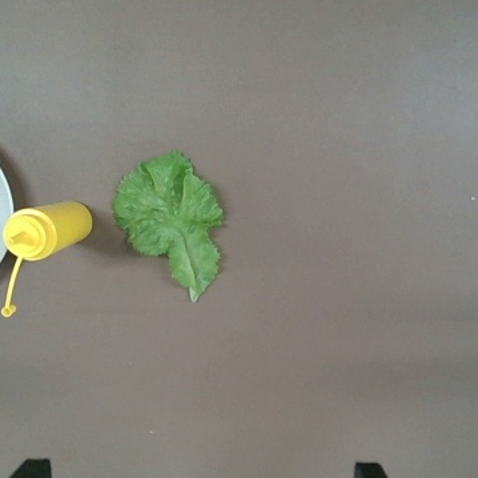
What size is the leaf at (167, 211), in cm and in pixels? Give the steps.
Real span ≈ 14.8 cm
Opposite edges: (135, 170), (216, 272)
Apparent span = √((216 - 135)² + (272 - 170)²) = 130 px
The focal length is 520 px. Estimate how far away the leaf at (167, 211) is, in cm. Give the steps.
Distance from the camera = focal length × real span / apparent span = 520 × 14.8 / 130 = 59.2 cm
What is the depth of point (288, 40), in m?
0.56
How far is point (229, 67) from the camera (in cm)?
56.6
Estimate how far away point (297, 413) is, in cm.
65.8
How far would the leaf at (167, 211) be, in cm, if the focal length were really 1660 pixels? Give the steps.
Distance from the camera = focal length × real span / apparent span = 1660 × 14.8 / 130 = 189.0 cm
